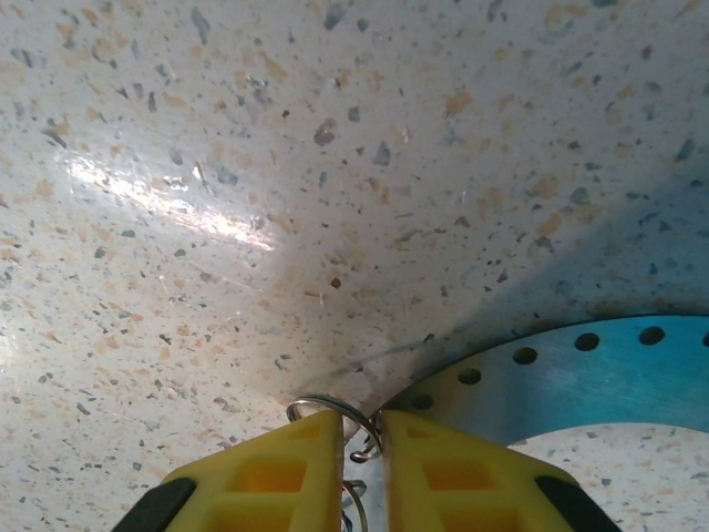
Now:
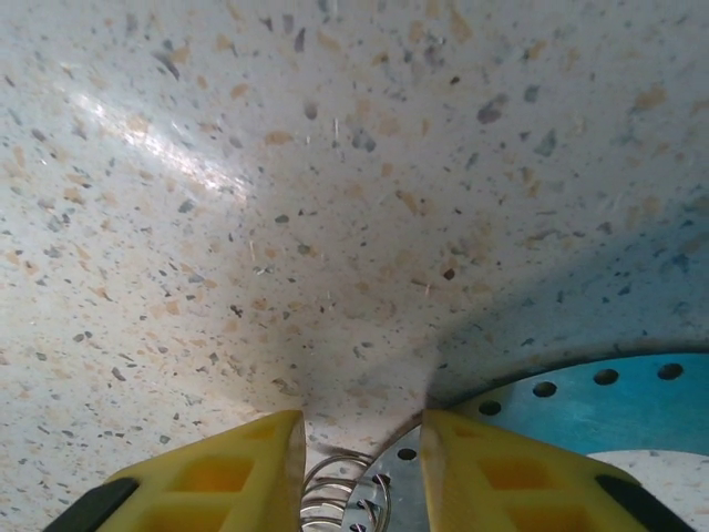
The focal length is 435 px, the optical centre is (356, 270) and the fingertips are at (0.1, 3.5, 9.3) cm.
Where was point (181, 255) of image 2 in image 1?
[107, 295]
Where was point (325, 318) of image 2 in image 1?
[242, 336]
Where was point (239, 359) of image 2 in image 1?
[180, 383]
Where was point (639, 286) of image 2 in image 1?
[515, 271]
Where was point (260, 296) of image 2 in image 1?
[182, 323]
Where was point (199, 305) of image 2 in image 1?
[133, 337]
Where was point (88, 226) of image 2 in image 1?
[27, 280]
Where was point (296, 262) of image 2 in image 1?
[202, 288]
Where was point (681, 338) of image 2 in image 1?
[573, 316]
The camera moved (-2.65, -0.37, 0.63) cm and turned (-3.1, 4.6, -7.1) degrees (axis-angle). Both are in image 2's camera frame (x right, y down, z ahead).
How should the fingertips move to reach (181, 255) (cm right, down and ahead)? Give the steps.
Match in image 1: (107, 295)
Lens distortion: small
With the camera's turn undone = (107, 295) rotated by (3.1, -4.6, 7.1) degrees = (59, 237)
Shift in x = 59 - 181 = -122 px
Pixels from centre = 59 - 356 = -297 px
Depth = (focal length × move right - pixels from centre × move ahead) / shift = (435 × (-2.65) - (-297) × 0.63) / (-122) = (-1152.75 - (-187.11)) / (-122) = -965.64 / (-122) = 7.9 cm
Right of the camera = (x - centre x) × depth / focal length = (181 - 356) × 7.9 / 435 = -3.2 cm
Down from the camera = (y - centre y) × depth / focal length = (255 - 270) × 7.9 / 435 = -0.3 cm
From the fingertips = (right, down, depth) - fingertips = (-3.2, -0.3, 7.9) - (0.1, 3.5, 9.3) = (-3.3, -3.8, -1.4) cm
Between the fingers? no
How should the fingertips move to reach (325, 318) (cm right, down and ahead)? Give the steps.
Match in image 1: (242, 336)
Lens distortion: small
With the camera's turn undone = (242, 336) rotated by (3.1, -4.6, 7.1) degrees = (199, 296)
Shift in x = 199 - 325 = -126 px
Pixels from centre = 199 - 356 = -157 px
Depth = (focal length × move right - pixels from centre × move ahead) / shift = (435 × (-2.65) - (-157) × 0.63) / (-126) = (-1152.75 - (-98.91)) / (-126) = -1053.84 / (-126) = 8.4 cm
Right of the camera = (x - centre x) × depth / focal length = (325 - 356) × 8.4 / 435 = -0.6 cm
Down from the camera = (y - centre y) × depth / focal length = (318 - 270) × 8.4 / 435 = 0.9 cm
From the fingertips = (right, down, depth) - fingertips = (-0.6, 0.9, 8.4) - (0.1, 3.5, 9.3) = (-0.7, -2.6, -0.9) cm
Between the fingers? no
